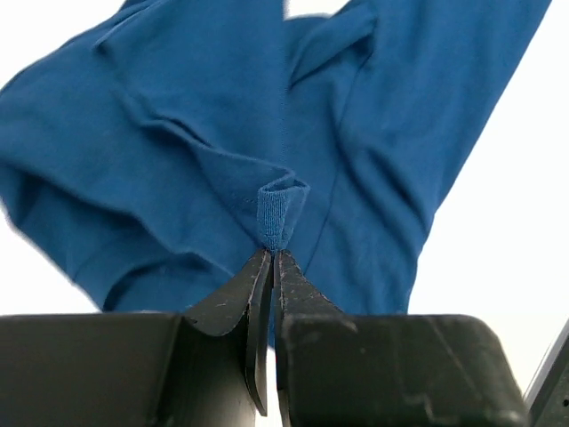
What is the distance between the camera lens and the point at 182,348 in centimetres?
3.9

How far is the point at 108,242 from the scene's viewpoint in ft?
0.658

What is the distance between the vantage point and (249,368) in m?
0.073

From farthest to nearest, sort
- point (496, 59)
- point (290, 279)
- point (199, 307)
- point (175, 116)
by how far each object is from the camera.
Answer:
point (496, 59), point (175, 116), point (290, 279), point (199, 307)

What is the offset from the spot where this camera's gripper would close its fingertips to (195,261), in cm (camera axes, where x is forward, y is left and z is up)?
(6.0, 5.0, -0.9)

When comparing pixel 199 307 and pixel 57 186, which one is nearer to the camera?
pixel 199 307

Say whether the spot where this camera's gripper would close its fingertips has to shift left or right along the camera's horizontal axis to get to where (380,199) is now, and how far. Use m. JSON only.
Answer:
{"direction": "right", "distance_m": 0.064}

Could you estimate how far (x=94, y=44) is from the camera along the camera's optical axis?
0.609 ft

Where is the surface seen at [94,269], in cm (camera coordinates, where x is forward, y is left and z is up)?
(19.9, 11.1, -3.0)

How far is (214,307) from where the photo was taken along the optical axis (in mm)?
84

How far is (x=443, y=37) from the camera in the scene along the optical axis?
22.4cm

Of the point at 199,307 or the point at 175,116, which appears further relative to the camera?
the point at 175,116

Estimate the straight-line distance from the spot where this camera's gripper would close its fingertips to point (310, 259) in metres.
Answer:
0.074

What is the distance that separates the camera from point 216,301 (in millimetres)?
89

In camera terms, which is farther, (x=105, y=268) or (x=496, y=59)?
(x=496, y=59)

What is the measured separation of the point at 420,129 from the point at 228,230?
0.139m

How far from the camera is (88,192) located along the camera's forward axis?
19.0cm

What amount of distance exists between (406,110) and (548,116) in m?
0.116

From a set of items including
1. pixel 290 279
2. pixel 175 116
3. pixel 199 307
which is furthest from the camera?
pixel 175 116

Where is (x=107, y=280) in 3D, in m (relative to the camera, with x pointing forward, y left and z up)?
(0.199, 0.103, -0.036)

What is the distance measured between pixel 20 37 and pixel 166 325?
0.233 meters

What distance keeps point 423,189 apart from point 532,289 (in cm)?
13.0

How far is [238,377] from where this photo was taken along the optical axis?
0.197ft

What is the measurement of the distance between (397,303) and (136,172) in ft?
0.591

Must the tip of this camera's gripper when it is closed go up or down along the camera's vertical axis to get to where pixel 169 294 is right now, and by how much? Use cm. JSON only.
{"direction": "down", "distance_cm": 3.0}

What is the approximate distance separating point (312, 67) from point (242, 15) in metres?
0.048

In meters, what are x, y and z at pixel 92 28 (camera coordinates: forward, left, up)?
(0.193, 0.109, 0.107)
